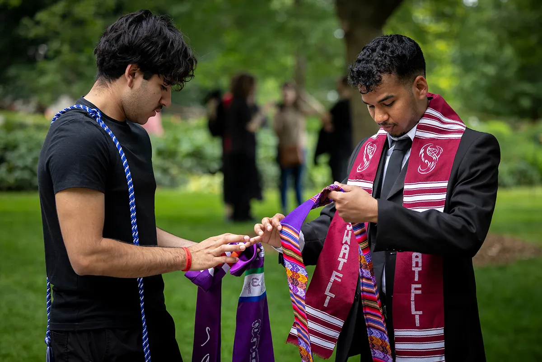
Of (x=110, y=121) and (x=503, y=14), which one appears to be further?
(x=503, y=14)

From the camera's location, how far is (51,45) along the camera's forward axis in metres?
8.86

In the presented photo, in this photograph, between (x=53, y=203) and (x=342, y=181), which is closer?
(x=53, y=203)

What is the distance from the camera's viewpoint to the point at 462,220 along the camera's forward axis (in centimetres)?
240

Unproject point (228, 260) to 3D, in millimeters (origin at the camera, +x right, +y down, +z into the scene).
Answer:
(-197, 372, 2664)

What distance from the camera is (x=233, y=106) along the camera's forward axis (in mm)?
10711

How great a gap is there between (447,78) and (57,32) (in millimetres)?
24077

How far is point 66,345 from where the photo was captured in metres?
2.35

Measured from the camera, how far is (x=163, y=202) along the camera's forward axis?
1439 cm

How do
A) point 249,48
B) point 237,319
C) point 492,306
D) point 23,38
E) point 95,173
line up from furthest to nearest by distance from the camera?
point 23,38
point 249,48
point 492,306
point 237,319
point 95,173

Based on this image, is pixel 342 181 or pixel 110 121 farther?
pixel 342 181

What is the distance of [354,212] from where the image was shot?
247 cm

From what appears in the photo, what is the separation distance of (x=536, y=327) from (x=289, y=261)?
156 inches

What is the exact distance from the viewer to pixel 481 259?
8516 mm

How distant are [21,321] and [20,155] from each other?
1192 centimetres

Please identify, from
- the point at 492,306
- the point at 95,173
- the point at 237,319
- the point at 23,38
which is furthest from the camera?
the point at 23,38

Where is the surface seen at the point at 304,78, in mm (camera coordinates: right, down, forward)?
(1144, -3470, 19453)

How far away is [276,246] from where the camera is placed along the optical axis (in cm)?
304

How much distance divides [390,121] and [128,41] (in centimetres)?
125

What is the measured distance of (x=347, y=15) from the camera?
7949mm

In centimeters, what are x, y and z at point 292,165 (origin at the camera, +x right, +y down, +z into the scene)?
(44, -31, 1145)

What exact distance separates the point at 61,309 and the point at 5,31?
21.3 meters

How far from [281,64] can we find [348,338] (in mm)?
16183
